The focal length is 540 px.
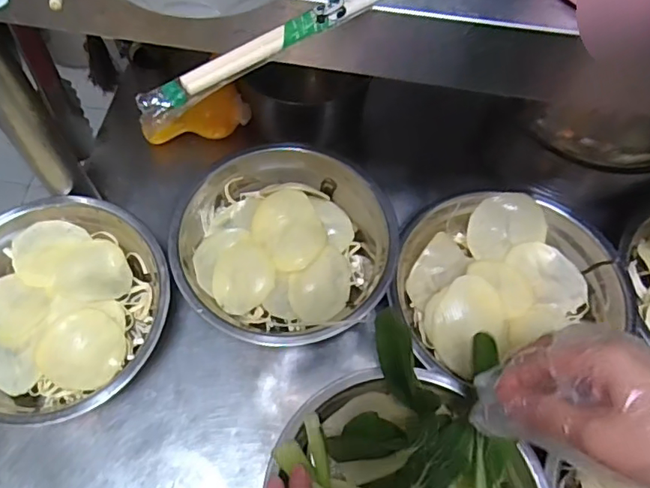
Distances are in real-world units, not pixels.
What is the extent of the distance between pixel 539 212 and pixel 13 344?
469 mm

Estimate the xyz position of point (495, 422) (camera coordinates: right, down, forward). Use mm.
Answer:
(101, 107, 331)

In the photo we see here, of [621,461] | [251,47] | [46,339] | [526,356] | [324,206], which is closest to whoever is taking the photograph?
[251,47]

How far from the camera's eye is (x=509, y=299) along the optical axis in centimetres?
45.9

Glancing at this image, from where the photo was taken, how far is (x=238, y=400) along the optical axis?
0.453 metres

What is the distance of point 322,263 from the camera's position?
47.0cm

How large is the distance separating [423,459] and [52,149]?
370 millimetres

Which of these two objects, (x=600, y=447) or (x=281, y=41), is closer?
(x=281, y=41)

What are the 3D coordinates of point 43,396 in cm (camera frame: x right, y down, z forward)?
(-23.1, 12.5, 42.5)

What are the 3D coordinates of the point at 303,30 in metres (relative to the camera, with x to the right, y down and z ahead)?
(-0.010, -0.095, 0.239)

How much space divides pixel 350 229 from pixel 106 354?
239 mm

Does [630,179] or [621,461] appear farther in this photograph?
[630,179]

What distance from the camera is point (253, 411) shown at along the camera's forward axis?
44.9 centimetres

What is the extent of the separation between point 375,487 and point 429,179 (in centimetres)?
31.8

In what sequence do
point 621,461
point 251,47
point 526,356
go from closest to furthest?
point 251,47
point 621,461
point 526,356

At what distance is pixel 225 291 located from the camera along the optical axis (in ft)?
1.491

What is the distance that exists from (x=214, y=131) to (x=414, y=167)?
21.4 cm

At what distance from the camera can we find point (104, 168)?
1.816 feet

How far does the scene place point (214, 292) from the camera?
45.4cm

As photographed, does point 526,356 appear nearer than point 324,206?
Yes

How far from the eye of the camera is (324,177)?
0.519 meters

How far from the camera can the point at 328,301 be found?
46.7 centimetres

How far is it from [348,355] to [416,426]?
11.9cm
